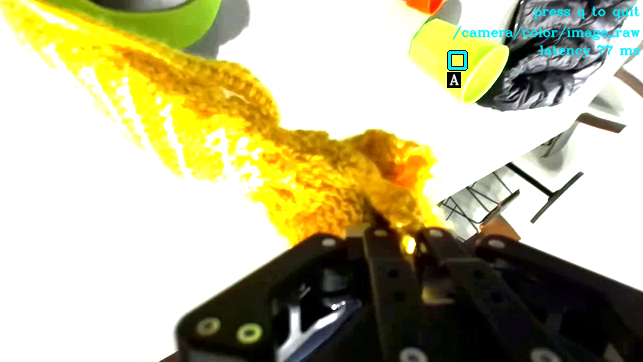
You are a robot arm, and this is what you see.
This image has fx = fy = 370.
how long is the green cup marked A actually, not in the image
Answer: 12.7 cm
